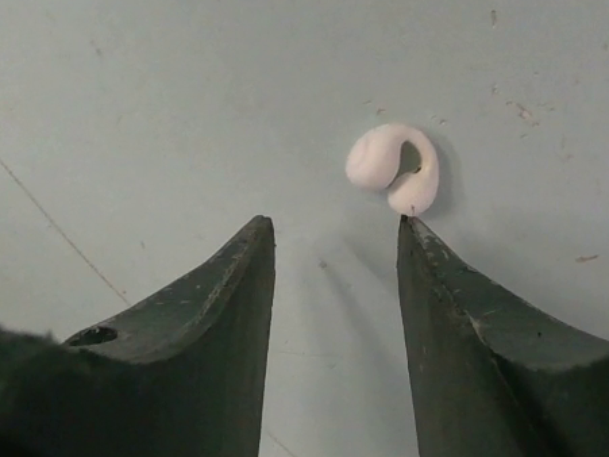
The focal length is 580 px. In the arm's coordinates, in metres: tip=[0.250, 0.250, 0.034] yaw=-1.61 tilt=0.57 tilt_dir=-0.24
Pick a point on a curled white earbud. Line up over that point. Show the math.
Curled white earbud: at (373, 157)
Where the gripper would land: (325, 193)
Error right in the picture ≈ 0.014 m
Error up in the picture ≈ 0.012 m
Picture right, in the arm's axes = (cos(yaw), sin(yaw)) = (cos(-1.61), sin(-1.61)) = (-0.039, -0.999)
Picture up, in the arm's axes = (-sin(yaw), cos(yaw)) = (0.999, -0.039)
Move = error right × picture right + error up × picture up = 0.014 × (-0.039, -0.999) + 0.012 × (0.999, -0.039) = (0.011, -0.014) m
New position = tip + move = (0.250, 0.250) + (0.011, -0.014) = (0.261, 0.236) m
Length of the move = √(0.011² + (-0.014)²) = 0.018 m
Already lined up (within 0.02 m)? 0.018 < 0.02, so yes
